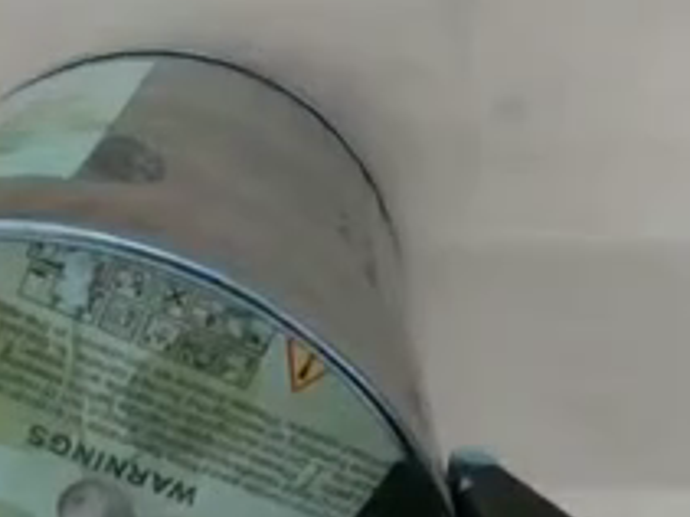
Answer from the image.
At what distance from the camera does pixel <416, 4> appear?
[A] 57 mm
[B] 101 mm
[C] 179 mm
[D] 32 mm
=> [C]
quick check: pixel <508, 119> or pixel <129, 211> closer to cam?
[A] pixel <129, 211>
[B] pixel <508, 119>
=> [A]
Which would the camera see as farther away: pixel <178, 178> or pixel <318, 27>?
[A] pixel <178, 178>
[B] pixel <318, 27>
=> [B]
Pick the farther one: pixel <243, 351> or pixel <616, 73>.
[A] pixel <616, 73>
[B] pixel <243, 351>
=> [A]
